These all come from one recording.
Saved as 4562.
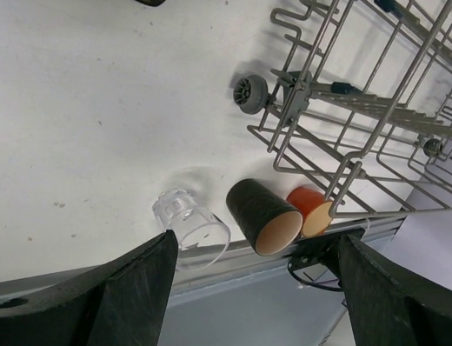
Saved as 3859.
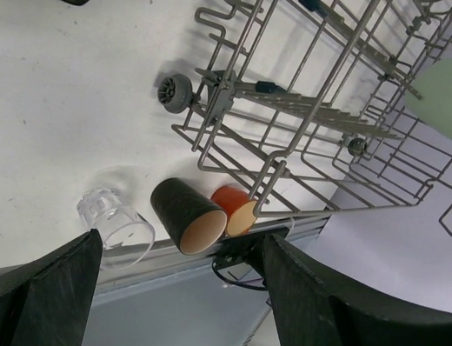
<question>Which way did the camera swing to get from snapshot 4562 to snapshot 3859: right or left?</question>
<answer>right</answer>
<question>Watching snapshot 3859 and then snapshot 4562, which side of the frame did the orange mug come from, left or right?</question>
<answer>left</answer>
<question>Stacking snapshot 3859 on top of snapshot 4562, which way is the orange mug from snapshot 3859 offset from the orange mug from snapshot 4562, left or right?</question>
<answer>left</answer>
